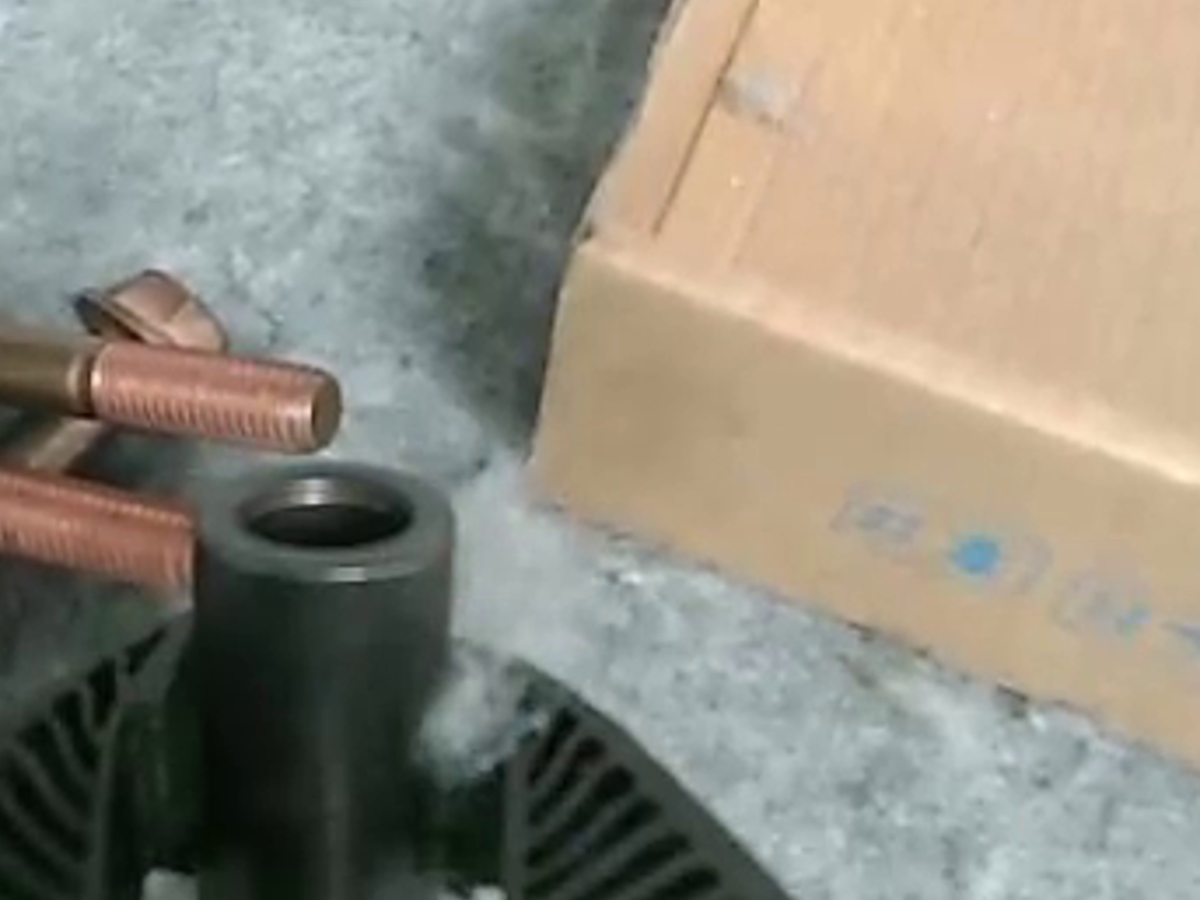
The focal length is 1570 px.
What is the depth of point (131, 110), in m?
0.220
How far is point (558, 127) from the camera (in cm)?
21.8
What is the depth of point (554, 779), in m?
0.108
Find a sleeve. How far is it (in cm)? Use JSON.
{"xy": [316, 667], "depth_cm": 11.2}
